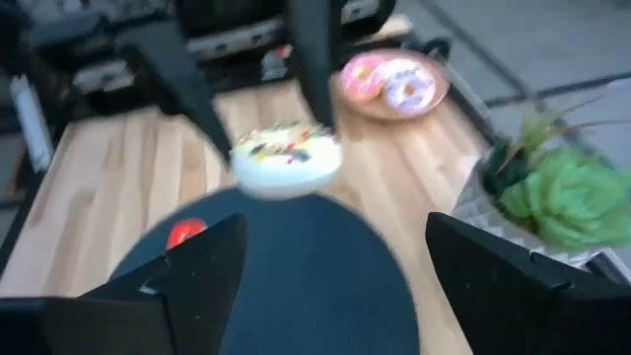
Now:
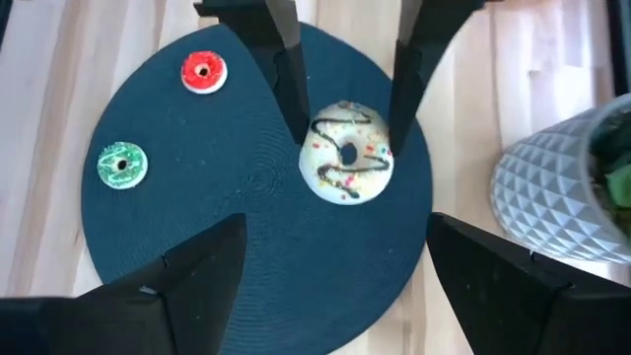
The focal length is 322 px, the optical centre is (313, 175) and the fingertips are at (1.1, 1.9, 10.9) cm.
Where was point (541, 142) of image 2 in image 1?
[461, 201]
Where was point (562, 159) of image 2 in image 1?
[474, 204]
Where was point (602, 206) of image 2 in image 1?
[516, 223]
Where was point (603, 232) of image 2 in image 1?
[528, 241]
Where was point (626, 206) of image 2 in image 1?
[525, 216]
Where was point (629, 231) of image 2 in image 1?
[543, 236]
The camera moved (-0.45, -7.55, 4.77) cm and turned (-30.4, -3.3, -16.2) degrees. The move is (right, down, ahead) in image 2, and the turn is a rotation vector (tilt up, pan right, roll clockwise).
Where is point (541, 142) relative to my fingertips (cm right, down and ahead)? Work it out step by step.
Match in image 1: (461, 201)
Lens distortion: small
Corrected for the turn = (461, 201) rotated by (30.4, 3.3, 16.2) degrees = (507, 71)
Parallax in y = 71 − 142 = -71 px
Pixels from centre = 71 − 175 = -104 px
Depth = (focal length × move down − pixels from centre × move ahead) / parallax = (322 × (-7.55) − (-104) × 4.77) / (-71) = (-2431.1 − (-496.08)) / (-71) = -1935.02 / (-71) = 27.3 cm
Right of the camera ≈ 19.7 cm
Down from the camera ≈ -2.9 cm
Offset = (right, down, depth) − fingertips = (19.7, -2.9, 27.3) − (1.1, 1.9, 10.9) = (18.6, -4.8, 16.4) cm
Between the fingers? no
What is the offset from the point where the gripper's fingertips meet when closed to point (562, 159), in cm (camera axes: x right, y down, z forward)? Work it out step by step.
Match in image 1: (474, 204)
Lens distortion: small
Corrected for the turn = (474, 204) rotated by (30.4, 3.3, 16.2) degrees = (518, 78)
Parallax in y = 78 − 159 = -81 px
Pixels from centre = 78 − 175 = -97 px
Depth = (focal length × move down − pixels from centre × move ahead) / parallax = (322 × (-7.55) − (-97) × 4.77) / (-81) = (-2431.1 − (-462.69)) / (-81) = -1968.41 / (-81) = 24.3 cm
Right of the camera ≈ 19.1 cm
Down from the camera ≈ -1.3 cm
Offset = (right, down, depth) − fingertips = (19.1, -1.3, 24.3) − (1.1, 1.9, 10.9) = (18.0, -3.2, 13.4) cm
Between the fingers? no
